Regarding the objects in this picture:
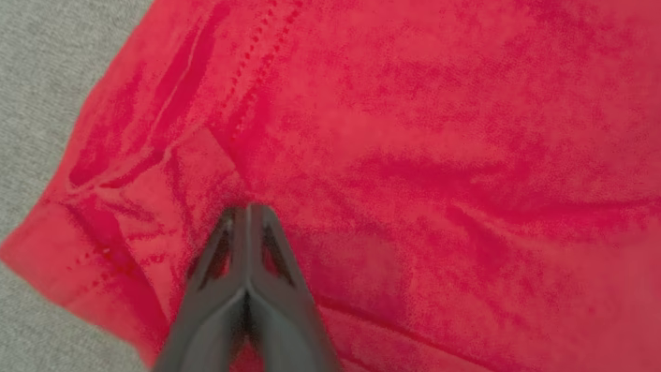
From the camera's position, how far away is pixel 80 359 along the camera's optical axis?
5.70 inches

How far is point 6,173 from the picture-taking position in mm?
148

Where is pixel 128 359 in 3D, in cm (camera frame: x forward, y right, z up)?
(14.5, -6.6, -5.8)

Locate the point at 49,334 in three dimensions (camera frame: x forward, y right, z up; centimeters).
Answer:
(14.5, -9.7, -5.2)

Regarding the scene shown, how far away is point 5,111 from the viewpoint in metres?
0.15

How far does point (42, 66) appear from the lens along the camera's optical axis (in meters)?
0.15

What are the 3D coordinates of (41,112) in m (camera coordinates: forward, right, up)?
(0.149, -0.103, 0.026)

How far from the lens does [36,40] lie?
0.15 meters

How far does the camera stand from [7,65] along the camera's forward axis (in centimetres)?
15.1

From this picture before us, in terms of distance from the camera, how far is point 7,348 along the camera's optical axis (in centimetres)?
14.5

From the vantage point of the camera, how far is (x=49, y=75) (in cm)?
15.0

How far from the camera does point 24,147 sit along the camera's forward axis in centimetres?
14.8
